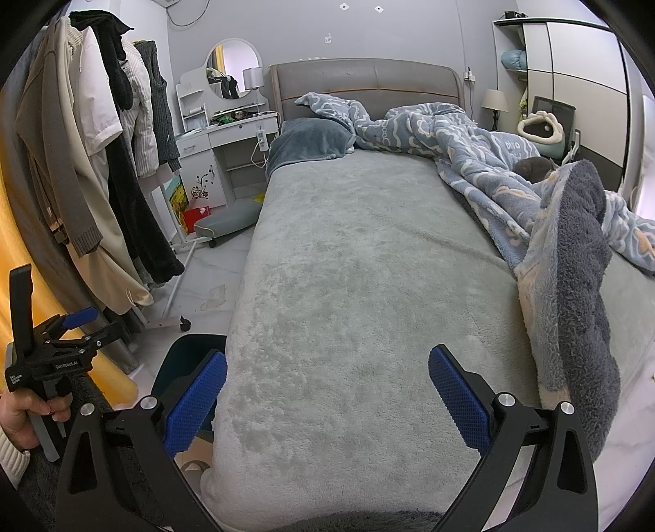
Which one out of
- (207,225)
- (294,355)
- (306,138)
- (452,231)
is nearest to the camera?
(294,355)

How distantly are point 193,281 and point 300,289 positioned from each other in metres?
1.028

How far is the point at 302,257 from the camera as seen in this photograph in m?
0.433

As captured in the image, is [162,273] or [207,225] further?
[207,225]

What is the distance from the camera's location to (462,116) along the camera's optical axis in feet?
3.985

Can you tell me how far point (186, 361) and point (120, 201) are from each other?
49.4cm

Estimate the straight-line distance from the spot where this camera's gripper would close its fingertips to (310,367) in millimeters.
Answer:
147

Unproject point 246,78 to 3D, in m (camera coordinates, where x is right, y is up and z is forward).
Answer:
(-0.557, 1.369, 1.283)

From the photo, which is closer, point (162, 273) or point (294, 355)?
point (294, 355)

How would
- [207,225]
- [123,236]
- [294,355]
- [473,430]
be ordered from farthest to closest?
[207,225] → [123,236] → [294,355] → [473,430]

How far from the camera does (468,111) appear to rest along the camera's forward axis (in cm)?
157.9

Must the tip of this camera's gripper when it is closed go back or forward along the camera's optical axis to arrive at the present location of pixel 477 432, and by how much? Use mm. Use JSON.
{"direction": "back", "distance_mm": 71}

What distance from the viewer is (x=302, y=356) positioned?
0.273 meters

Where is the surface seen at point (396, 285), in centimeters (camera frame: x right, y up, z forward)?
(10.0, -1.3, 34.8)

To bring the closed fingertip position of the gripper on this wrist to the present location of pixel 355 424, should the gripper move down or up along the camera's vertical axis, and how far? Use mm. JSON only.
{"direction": "down", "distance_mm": 101}

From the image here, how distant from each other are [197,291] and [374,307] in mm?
1029

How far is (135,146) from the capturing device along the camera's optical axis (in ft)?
2.439

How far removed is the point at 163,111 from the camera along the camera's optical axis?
75.9 cm

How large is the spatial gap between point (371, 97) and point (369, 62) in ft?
1.043

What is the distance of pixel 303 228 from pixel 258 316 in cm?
23.9

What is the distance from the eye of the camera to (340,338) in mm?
288

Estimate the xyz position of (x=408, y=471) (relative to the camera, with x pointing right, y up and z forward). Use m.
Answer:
(0.070, -0.167, 0.157)

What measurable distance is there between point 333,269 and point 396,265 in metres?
0.099

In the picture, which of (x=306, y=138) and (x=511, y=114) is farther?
(x=511, y=114)

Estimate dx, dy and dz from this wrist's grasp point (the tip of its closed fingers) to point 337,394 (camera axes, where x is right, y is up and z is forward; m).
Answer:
(0.010, -0.082, 0.101)

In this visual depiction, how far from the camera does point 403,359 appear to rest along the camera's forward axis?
25.3 cm

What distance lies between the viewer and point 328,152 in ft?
3.407
